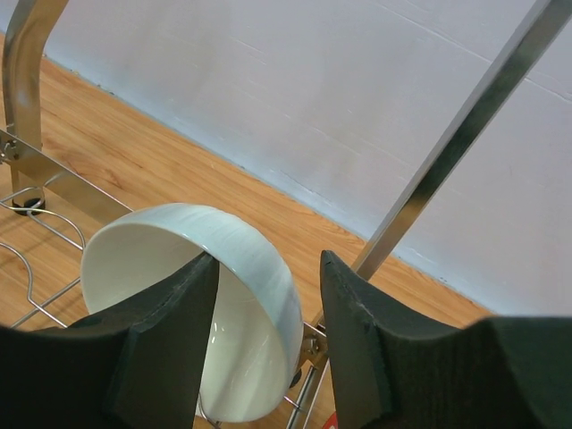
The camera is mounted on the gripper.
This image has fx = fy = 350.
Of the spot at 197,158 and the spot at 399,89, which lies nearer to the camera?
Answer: the spot at 399,89
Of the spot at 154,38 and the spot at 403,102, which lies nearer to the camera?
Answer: the spot at 403,102
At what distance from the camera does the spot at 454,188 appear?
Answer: 0.408 metres
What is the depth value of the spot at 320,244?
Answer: 0.410 metres
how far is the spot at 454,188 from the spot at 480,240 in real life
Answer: 0.080 metres
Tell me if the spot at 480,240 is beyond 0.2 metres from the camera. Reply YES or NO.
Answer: YES
